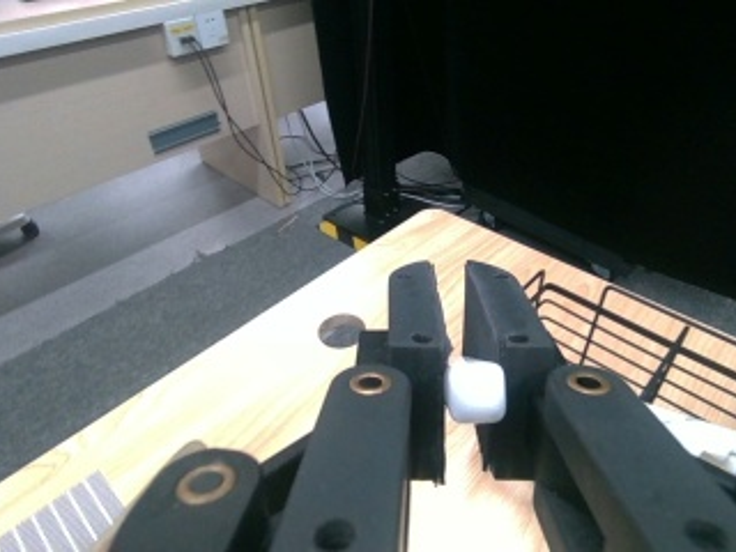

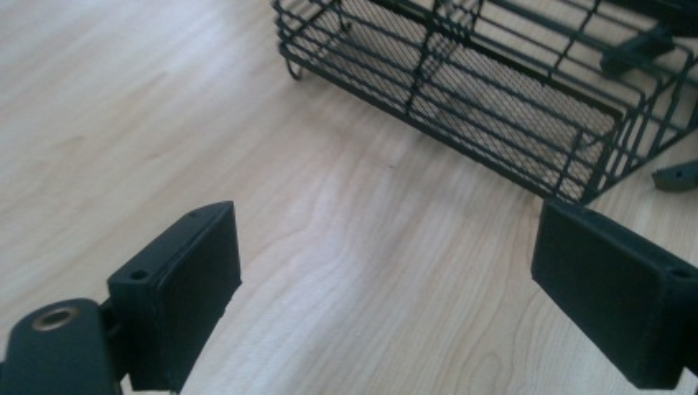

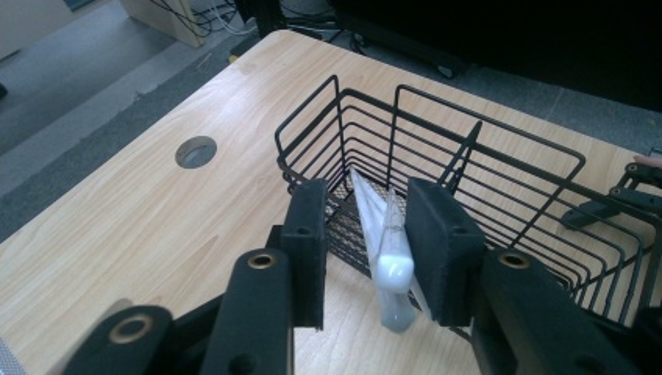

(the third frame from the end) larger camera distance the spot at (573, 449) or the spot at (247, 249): The spot at (247, 249).
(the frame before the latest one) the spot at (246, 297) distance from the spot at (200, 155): 3.9 in.
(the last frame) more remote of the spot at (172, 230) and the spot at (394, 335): The spot at (172, 230).
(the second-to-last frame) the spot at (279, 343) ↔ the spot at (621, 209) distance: 8.4 in.
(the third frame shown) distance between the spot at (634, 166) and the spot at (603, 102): 47.6 in.
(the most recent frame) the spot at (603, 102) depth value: 47.1 in.
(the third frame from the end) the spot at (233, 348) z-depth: 20.3 in.
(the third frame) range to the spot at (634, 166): 10.6 in.
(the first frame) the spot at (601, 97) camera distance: 46.2 in.
